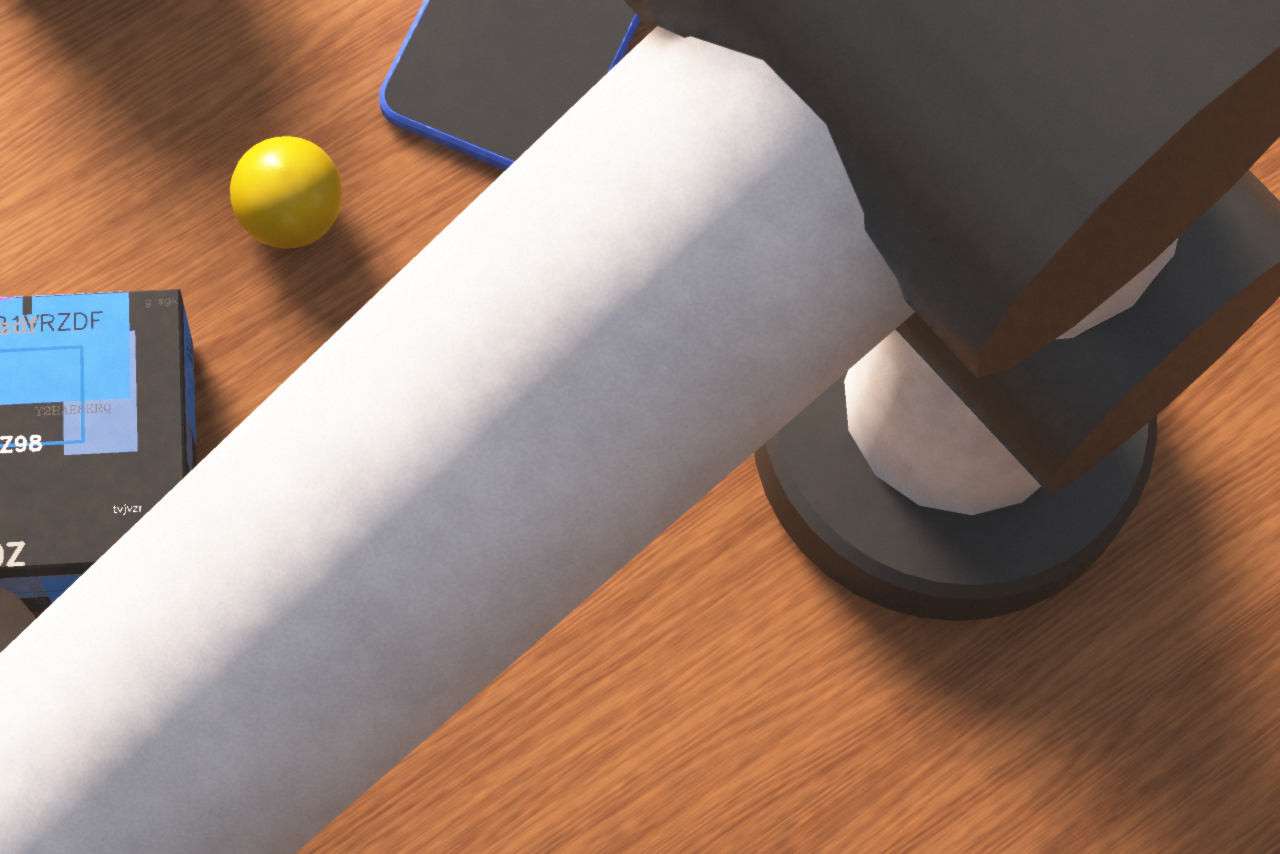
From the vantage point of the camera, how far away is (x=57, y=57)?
1038mm

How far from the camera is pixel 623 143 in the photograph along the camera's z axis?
0.572m

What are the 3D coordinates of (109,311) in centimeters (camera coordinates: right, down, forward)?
(-17.9, -3.9, 95.0)

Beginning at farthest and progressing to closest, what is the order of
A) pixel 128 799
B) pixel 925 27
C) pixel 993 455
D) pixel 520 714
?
1. pixel 520 714
2. pixel 993 455
3. pixel 128 799
4. pixel 925 27

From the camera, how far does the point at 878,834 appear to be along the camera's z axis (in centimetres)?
96.1

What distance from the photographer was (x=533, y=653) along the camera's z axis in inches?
38.35

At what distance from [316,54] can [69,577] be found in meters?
0.230

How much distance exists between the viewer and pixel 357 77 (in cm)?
104.4

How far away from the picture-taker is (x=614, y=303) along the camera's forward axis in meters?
0.569

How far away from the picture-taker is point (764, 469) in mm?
985

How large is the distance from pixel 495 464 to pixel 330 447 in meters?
0.038

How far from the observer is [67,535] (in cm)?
92.3

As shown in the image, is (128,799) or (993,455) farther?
(993,455)

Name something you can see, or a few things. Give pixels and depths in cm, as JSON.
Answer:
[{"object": "ball", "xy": [286, 192], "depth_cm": 98.5}]

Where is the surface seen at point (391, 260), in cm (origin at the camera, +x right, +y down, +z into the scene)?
(-9.0, -6.0, 102.0)

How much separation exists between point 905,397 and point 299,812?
1.071 ft

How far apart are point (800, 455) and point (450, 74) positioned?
200mm

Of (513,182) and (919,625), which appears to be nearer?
(513,182)
